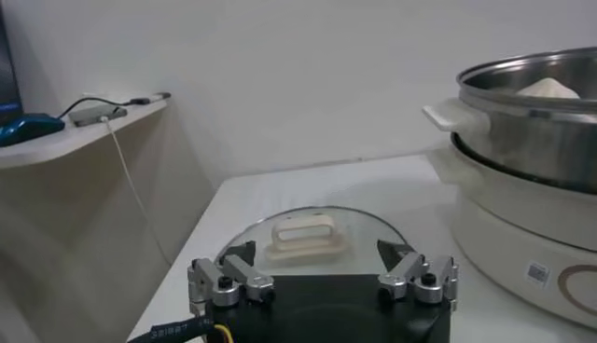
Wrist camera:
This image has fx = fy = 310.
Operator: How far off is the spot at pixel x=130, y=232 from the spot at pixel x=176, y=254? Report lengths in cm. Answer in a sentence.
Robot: My estimate is 14.1 centimeters.
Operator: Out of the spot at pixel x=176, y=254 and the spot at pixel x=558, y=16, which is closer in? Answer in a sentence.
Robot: The spot at pixel x=558, y=16 sits closer.
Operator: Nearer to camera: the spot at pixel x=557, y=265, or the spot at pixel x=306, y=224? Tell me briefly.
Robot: The spot at pixel x=557, y=265, it seems.
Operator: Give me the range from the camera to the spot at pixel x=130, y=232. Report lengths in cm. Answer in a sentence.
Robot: I'd estimate 84.8 centimeters.
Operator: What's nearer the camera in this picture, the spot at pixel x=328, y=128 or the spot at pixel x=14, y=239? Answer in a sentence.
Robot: It looks like the spot at pixel x=328, y=128 is nearer.
